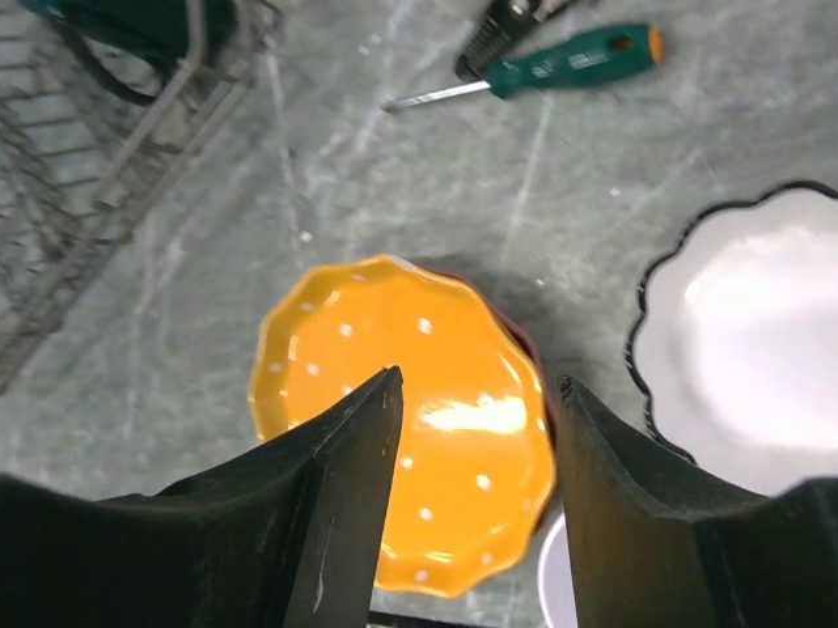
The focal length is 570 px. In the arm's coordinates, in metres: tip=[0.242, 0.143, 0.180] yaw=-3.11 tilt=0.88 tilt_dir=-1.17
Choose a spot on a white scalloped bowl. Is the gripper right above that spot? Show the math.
White scalloped bowl: pixel (820, 352)
Going straight down, the gripper lands at: (614, 325)
Offset right in the picture ~ 0.098 m
Offset up in the picture ~ -0.009 m
Picture right, in the arm's axes = (cos(yaw), sin(yaw)) = (cos(-3.11), sin(-3.11)) = (-1.000, -0.032)
Picture up, in the arm's axes = (-sin(yaw), cos(yaw)) = (0.032, -1.000)
Move = offset right * picture right + offset up * picture up = 0.098 * (-1.000, -0.032) + (-0.009) * (0.032, -1.000) = (-0.098, 0.006) m
Goal = tip + move = (0.242, 0.143) + (-0.098, 0.006) = (0.144, 0.149) m
Distance to move = sqrt((-0.098)**2 + 0.006**2) = 0.098 m
Lined up (within 0.02 m)? 0.098 >= 0.02, so no
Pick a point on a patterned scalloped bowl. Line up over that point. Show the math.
Patterned scalloped bowl: pixel (373, 313)
Going straight down, the gripper lands at: (614, 325)
Offset right in the picture ~ -0.128 m
Offset up in the picture ~ 0.005 m
Picture right, in the arm's axes = (cos(yaw), sin(yaw)) = (cos(-3.11), sin(-3.11)) = (-1.000, -0.032)
Picture up, in the arm's axes = (-sin(yaw), cos(yaw)) = (0.032, -1.000)
Move = offset right * picture right + offset up * picture up = -0.128 * (-1.000, -0.032) + 0.005 * (0.032, -1.000) = (0.128, -0.001) m
Goal = tip + move = (0.242, 0.143) + (0.128, -0.001) = (0.370, 0.142) m
Distance to move = sqrt(0.128**2 + (-0.001)**2) = 0.128 m
Lined up already (within 0.02 m)? 0.128 >= 0.02, so no
